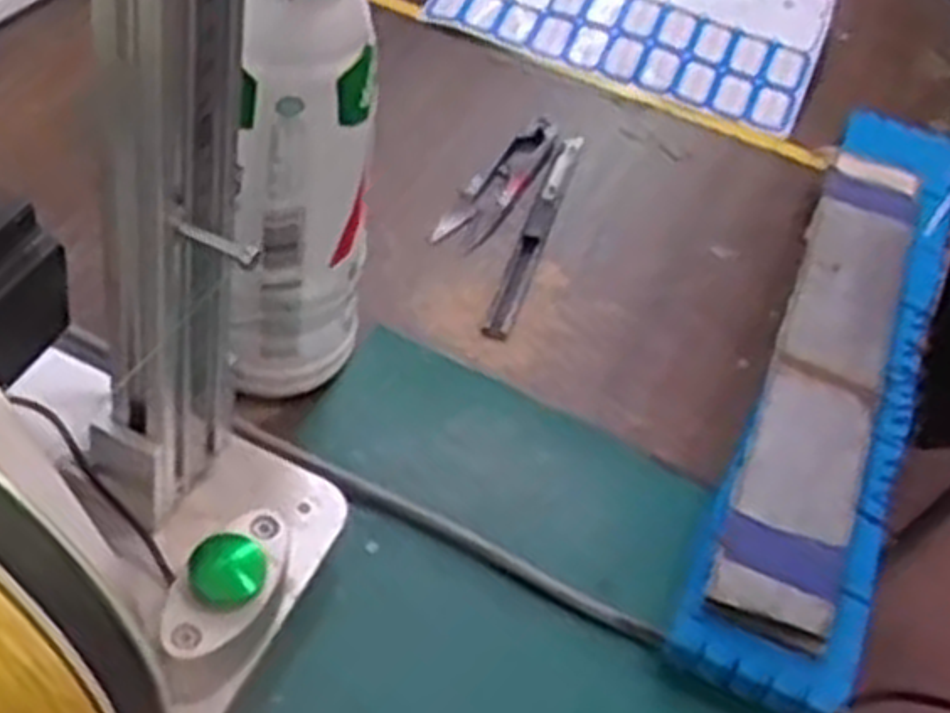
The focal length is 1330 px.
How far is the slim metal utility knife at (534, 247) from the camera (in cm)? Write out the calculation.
Opposite edges: (574, 136), (492, 339)
Physical span across the line of sight ≈ 9.8 cm
Apparent span = √((574 - 492)² + (339 - 136)²) = 219 px
Distance = focal length × physical span / apparent span = 1330 × 9.8 / 219 = 59.5 cm
